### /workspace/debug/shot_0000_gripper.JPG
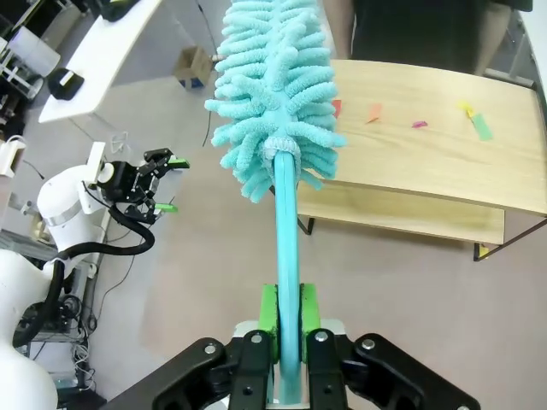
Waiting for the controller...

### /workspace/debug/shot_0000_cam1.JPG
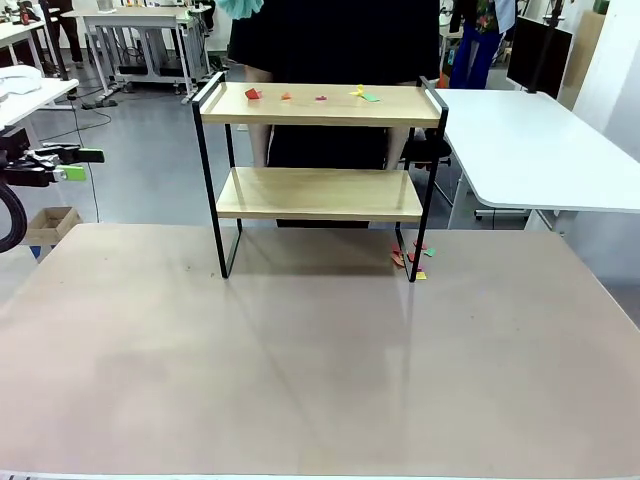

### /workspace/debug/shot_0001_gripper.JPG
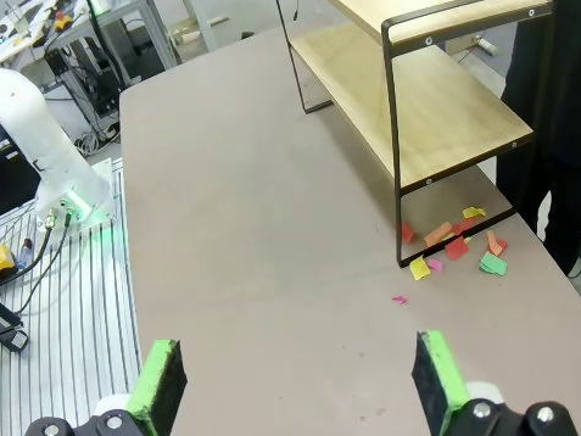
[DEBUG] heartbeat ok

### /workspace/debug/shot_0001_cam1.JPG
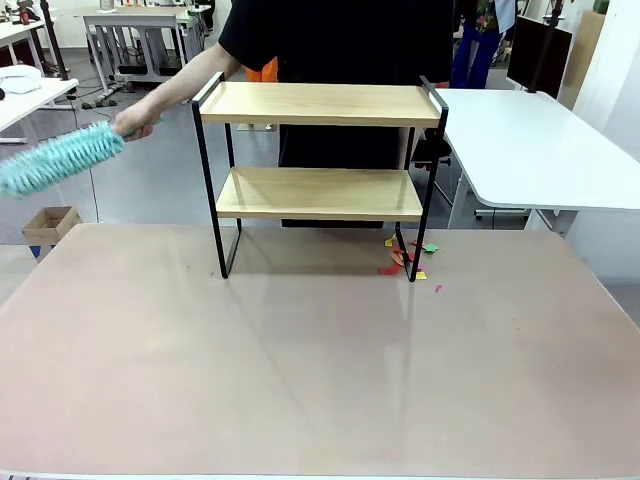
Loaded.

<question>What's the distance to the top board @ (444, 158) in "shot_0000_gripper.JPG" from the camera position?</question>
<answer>Approximately 31.8 cm.</answer>
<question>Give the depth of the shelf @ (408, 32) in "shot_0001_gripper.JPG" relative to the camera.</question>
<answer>33.3 cm, roughly.</answer>
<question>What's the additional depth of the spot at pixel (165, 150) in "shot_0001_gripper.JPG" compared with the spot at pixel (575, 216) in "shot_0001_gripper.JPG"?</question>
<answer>28.4 cm farther.</answer>
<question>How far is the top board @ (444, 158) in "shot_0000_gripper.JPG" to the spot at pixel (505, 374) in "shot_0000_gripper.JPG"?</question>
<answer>50.8 cm or so.</answer>
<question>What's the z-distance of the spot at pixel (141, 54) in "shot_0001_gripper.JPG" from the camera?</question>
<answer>About 258.7 cm.</answer>
